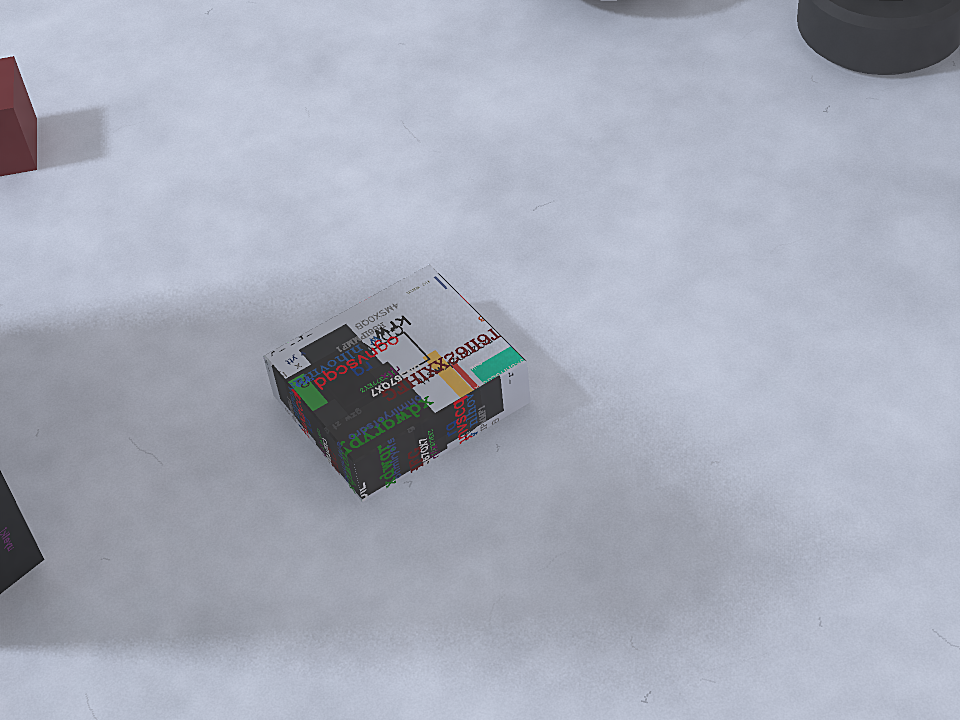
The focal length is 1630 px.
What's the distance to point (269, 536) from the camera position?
About 66cm
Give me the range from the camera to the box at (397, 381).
About 67cm
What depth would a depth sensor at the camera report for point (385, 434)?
About 65cm
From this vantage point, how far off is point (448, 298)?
About 70cm
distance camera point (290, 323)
About 73cm
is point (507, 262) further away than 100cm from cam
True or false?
False
